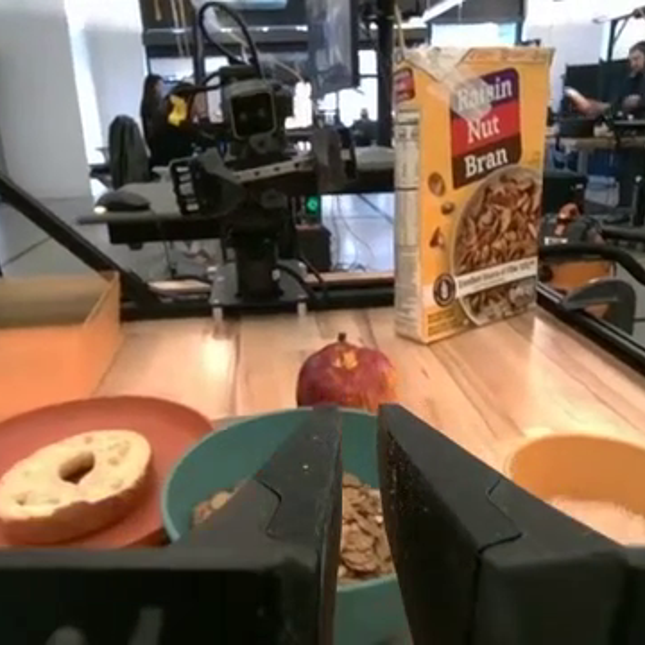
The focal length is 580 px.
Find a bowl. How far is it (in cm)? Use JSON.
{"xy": [583, 466], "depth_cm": 26.2}
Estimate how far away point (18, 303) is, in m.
0.721
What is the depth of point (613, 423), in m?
0.473
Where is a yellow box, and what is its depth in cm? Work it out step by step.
Location: (470, 92)
Opposite edges: (473, 49), (473, 326)
Size in the image = 326 - 49 = 277 px
Physical size: about 29.7 cm
Depth = focal length * physical size / size in the image = 580 * 29.7 / 277 = 62.2 cm
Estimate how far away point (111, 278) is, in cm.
72.3
